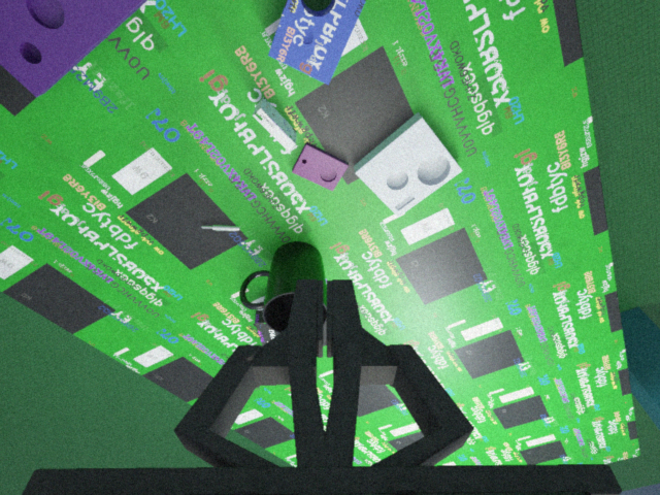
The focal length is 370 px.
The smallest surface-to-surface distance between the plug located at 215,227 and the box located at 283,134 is 0.167m.
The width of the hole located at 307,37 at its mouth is 0.013m.
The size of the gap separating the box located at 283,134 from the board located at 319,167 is 0.019m.
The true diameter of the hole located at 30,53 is 0.022m.
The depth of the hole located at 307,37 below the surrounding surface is 0.003m.
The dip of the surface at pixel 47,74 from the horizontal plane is 0°.
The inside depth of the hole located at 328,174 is 0.005m.
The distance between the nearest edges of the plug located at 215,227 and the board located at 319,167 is 0.130m.
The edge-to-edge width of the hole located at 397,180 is 0.031m.
